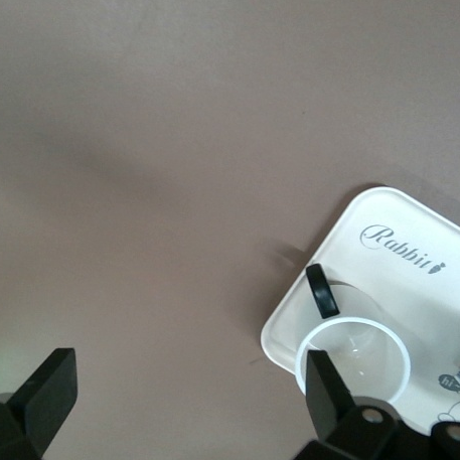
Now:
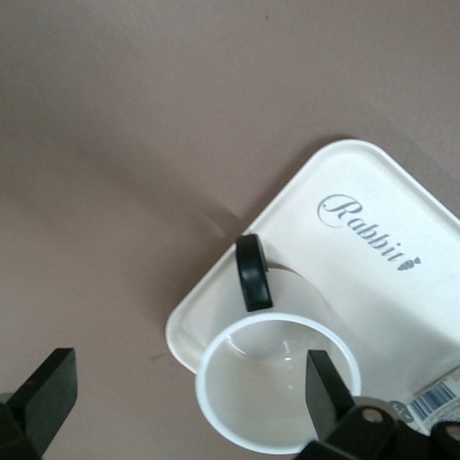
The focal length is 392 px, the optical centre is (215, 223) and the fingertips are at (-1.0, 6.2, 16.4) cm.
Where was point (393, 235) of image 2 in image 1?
[420, 248]
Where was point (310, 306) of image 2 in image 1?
[366, 309]
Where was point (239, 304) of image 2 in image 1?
[315, 314]
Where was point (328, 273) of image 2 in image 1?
[376, 283]
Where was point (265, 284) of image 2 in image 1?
[332, 298]
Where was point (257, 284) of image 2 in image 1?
[326, 299]
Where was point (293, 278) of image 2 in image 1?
[350, 290]
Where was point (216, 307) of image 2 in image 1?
[297, 318]
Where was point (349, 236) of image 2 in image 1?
[387, 253]
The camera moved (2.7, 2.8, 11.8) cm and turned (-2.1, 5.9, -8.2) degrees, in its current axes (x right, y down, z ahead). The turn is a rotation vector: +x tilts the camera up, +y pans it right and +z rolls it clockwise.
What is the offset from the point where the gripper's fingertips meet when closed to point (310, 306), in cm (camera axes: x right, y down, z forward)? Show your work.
Match in image 1: (366, 309)
Lens distortion: small
With the camera's turn undone = (366, 309) rotated by (2.1, -5.9, 8.2) degrees = (308, 309)
Shift in y = 309 - 306 = 3 px, too small to triangulate
Depth: about 24.8 cm
Right of the camera = (x - centre x) * depth / focal length = (310 - 215) * 24.8 / 392 = 6.0 cm
Down from the camera = (y - centre y) * depth / focal length = (306 - 223) * 24.8 / 392 = 5.3 cm
Offset = (right, down, depth) - fingertips = (6.0, 5.3, 24.8) - (-1.0, 6.2, 16.4) = (7.0, -0.9, 8.4) cm
Would the fingertips close on that exact spot? no
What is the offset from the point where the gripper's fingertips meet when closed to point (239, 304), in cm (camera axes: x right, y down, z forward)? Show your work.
Match in image 1: (315, 314)
Lens distortion: small
With the camera's turn undone = (315, 314) rotated by (2.1, -5.9, 8.2) degrees = (260, 308)
Shift in x = 260 - 239 = 21 px
Pixels from centre = 260 - 215 = 45 px
Depth = (focal length * move right - pixels from centre * move ahead) / shift = (392 * 2.7 - 45 * 11.8) / 21 = (1058.4 - 531) / 21 = 527.4 / 21 = 25.1 cm
Right of the camera = (x - centre x) * depth / focal length = (239 - 215) * 25.1 / 392 = 1.5 cm
Down from the camera = (y - centre y) * depth / focal length = (304 - 223) * 25.1 / 392 = 5.2 cm
Offset = (right, down, depth) - fingertips = (1.5, 5.2, 25.1) - (-1.0, 6.2, 16.4) = (2.5, -1.0, 8.7) cm
Would the fingertips close on that exact spot? no
